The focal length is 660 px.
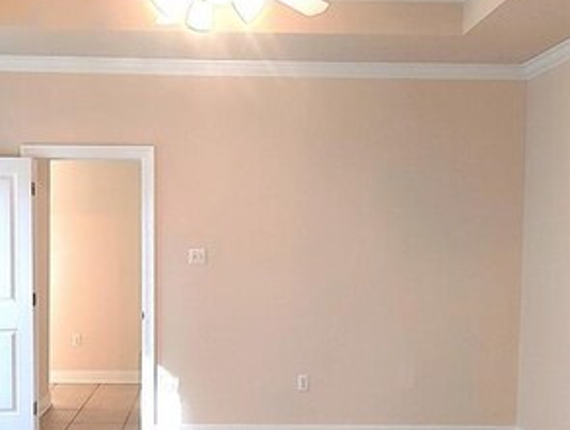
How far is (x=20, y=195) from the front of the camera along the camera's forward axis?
4468 mm

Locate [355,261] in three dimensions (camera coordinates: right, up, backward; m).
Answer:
(0.49, -0.35, -4.78)

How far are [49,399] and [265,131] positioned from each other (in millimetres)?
3078

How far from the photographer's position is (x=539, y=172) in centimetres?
473

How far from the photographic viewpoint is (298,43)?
14.1 ft

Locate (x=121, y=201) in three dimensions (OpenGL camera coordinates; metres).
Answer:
(-1.70, 0.13, -6.67)

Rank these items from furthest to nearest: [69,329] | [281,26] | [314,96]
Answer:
[69,329] → [314,96] → [281,26]

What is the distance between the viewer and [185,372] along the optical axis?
4.63 metres

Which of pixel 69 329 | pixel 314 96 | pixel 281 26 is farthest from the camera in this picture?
pixel 69 329

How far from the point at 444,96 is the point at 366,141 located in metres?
0.64

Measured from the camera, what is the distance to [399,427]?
4.75 meters

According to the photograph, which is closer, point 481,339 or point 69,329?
point 481,339

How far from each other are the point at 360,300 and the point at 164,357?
1476mm

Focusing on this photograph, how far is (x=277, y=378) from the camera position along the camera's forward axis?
469 centimetres

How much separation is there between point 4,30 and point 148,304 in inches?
79.5

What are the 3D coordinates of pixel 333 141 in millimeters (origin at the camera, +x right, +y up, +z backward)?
(335, 519, -4791)

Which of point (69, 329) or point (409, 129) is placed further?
point (69, 329)

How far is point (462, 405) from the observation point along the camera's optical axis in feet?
15.8

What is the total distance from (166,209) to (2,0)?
168 cm

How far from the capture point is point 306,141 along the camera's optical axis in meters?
4.77

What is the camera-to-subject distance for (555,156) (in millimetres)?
4532

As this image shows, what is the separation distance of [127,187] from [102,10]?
2905 mm

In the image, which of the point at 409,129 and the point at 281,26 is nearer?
the point at 281,26
